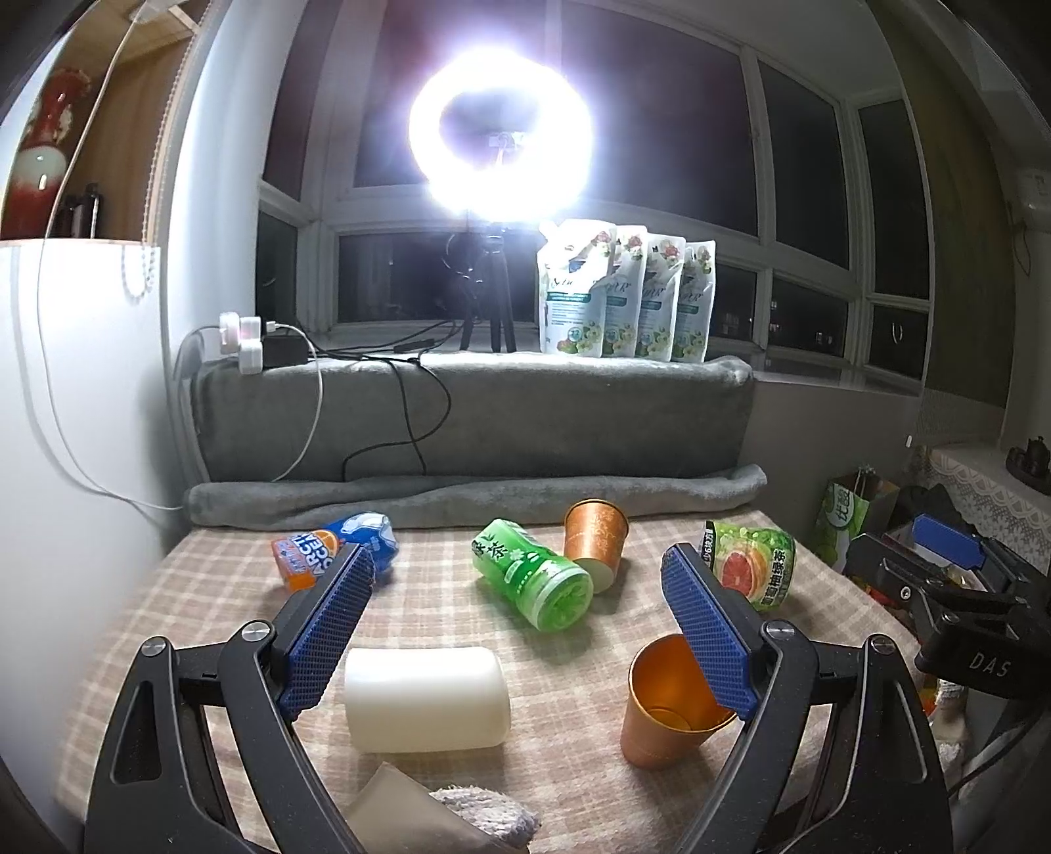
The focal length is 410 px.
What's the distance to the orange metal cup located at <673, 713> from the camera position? 8.9 in.
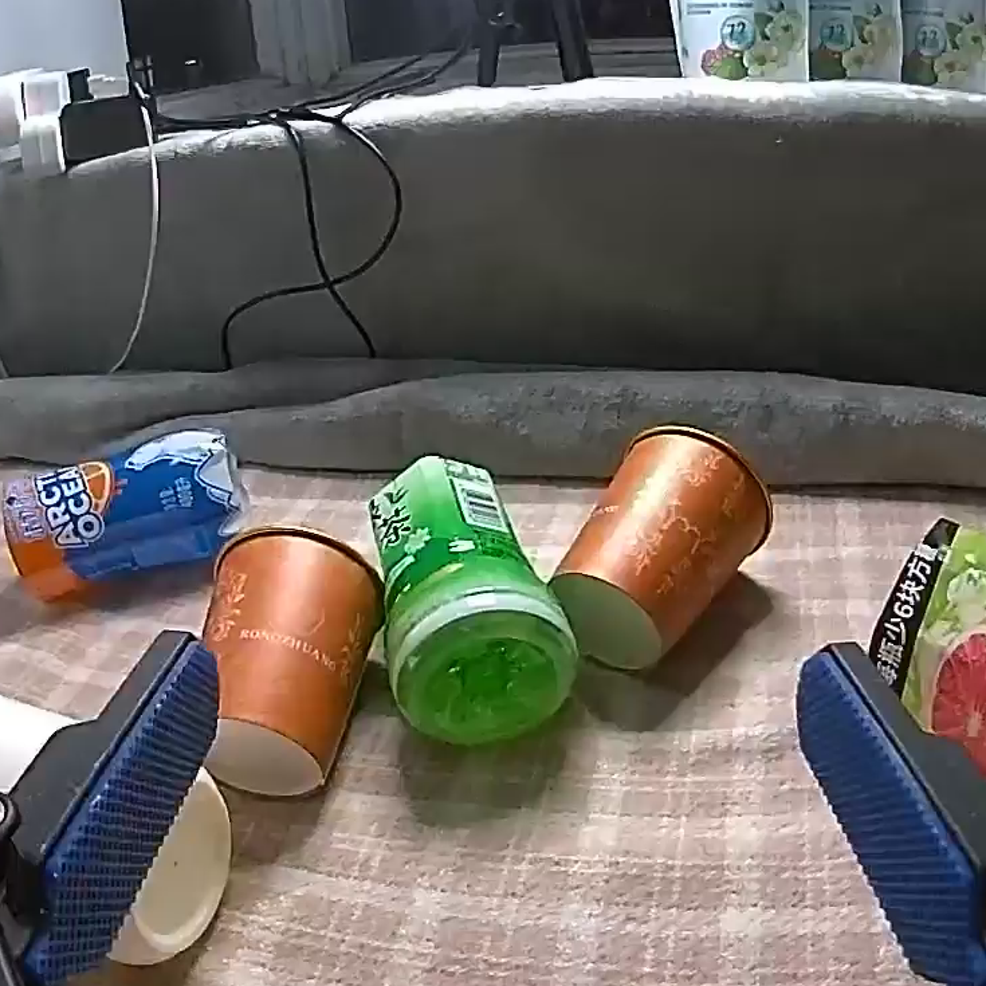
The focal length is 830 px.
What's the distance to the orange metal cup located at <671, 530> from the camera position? 11.8 in.
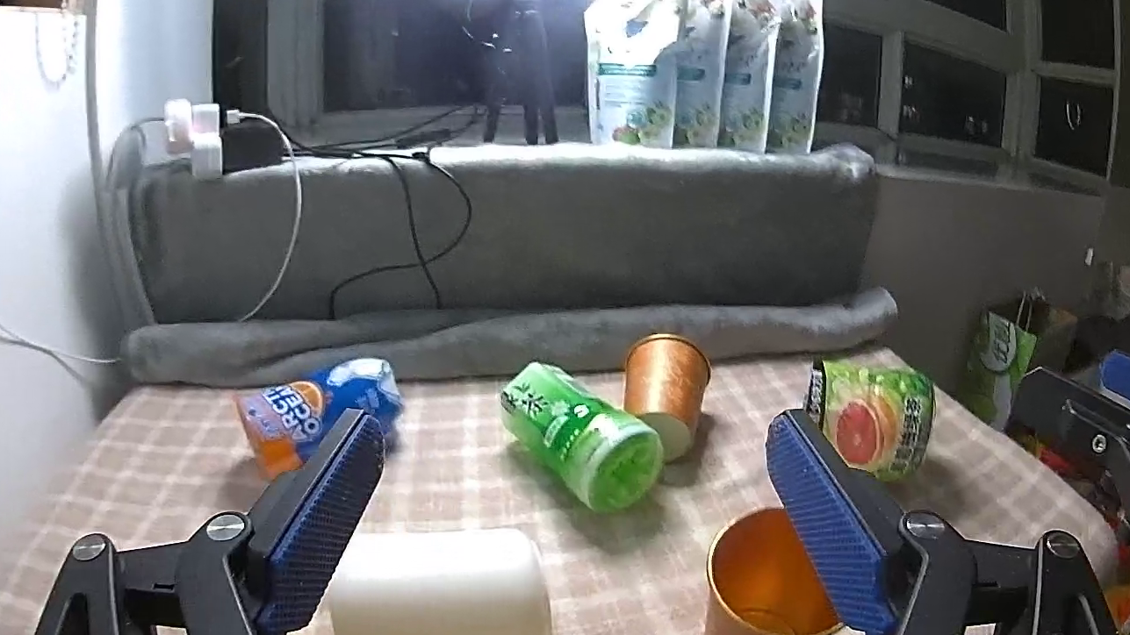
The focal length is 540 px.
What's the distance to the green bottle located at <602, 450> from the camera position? 12.1 in.
